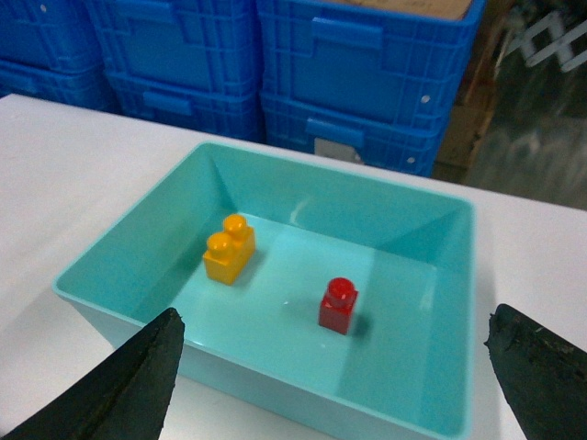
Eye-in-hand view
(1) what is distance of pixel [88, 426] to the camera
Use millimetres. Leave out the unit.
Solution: 60
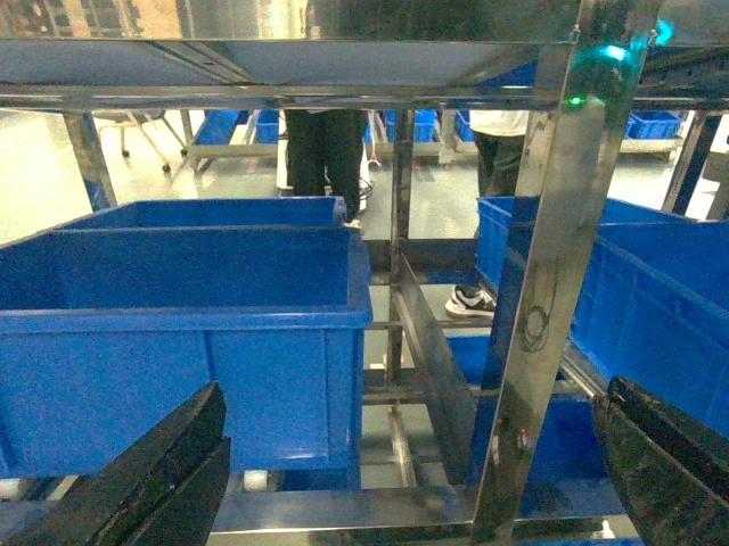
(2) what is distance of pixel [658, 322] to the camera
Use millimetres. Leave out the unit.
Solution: 482
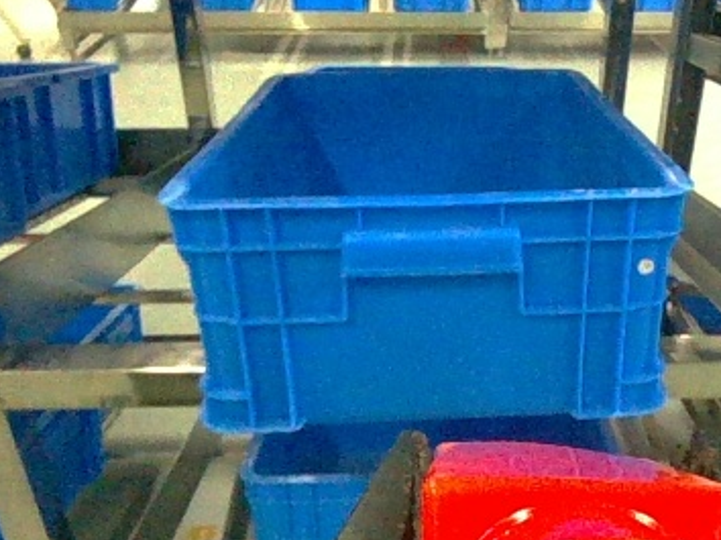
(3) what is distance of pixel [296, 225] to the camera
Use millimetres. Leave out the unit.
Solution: 490
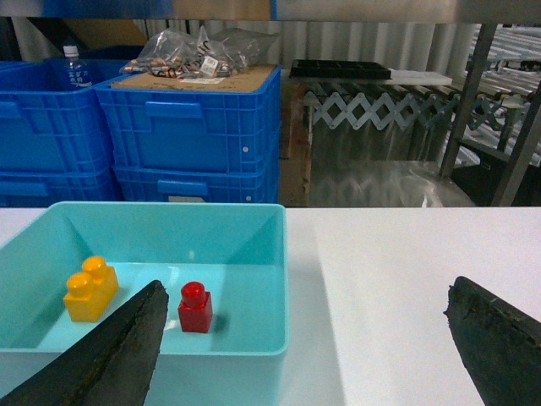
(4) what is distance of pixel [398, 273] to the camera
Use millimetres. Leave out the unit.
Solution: 499
